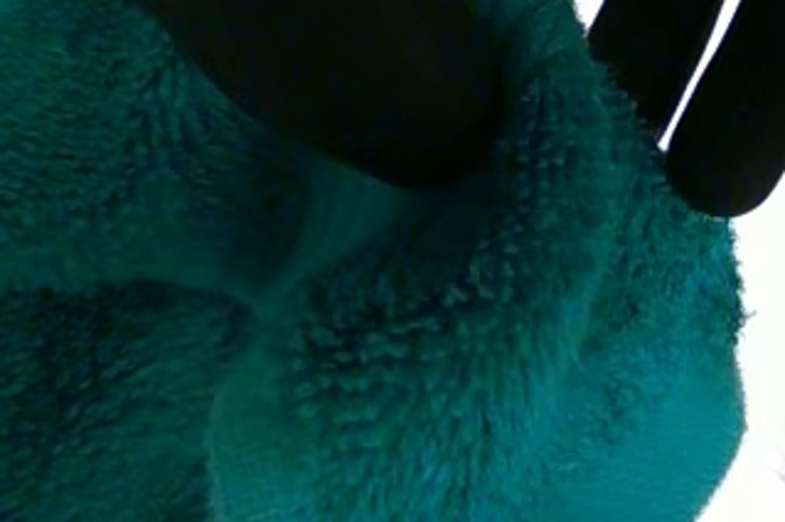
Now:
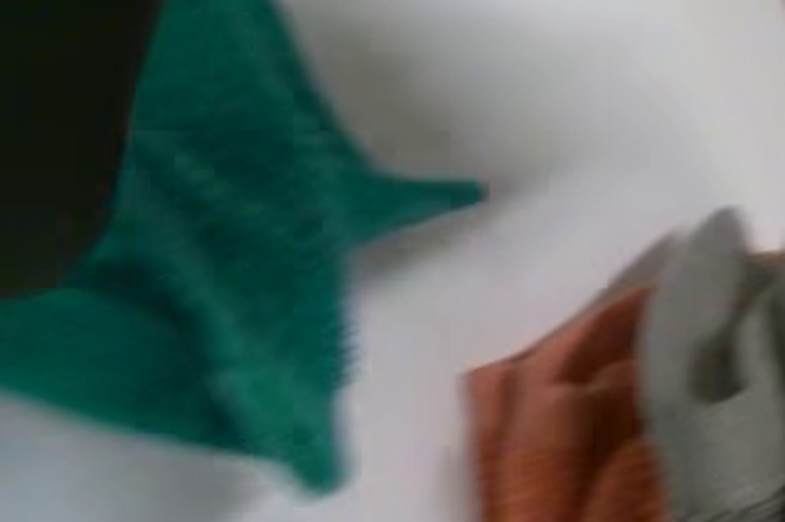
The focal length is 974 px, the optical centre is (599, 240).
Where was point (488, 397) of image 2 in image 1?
out of view
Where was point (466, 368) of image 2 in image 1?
out of view
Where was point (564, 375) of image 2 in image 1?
out of view
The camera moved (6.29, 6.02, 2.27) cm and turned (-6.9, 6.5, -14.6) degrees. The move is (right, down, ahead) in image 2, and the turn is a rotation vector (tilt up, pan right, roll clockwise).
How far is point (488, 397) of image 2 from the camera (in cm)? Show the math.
Match in image 1: out of view, so can't triangulate
Depth ≈ 24.1 cm
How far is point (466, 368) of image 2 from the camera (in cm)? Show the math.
Match in image 1: out of view, so can't triangulate
Depth ≈ 25.1 cm
